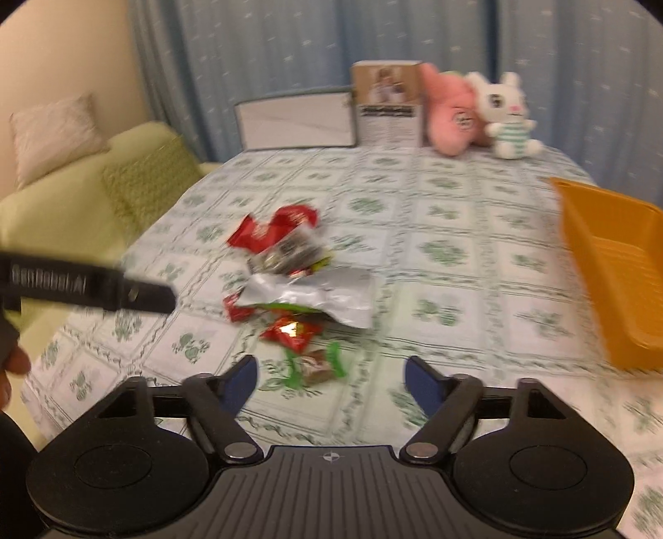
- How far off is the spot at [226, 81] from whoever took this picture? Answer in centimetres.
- 104.4 cm.
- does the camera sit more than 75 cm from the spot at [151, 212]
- Yes.
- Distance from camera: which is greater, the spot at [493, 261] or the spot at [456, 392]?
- The spot at [493, 261].
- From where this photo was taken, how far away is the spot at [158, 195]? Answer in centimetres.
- 106.7 cm.
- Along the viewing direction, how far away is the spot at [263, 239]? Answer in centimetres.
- 33.1 cm.
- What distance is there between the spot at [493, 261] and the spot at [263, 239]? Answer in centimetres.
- 24.7 cm.
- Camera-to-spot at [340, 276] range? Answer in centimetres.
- 24.8 cm.
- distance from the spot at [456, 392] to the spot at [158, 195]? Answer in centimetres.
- 128.6 cm.
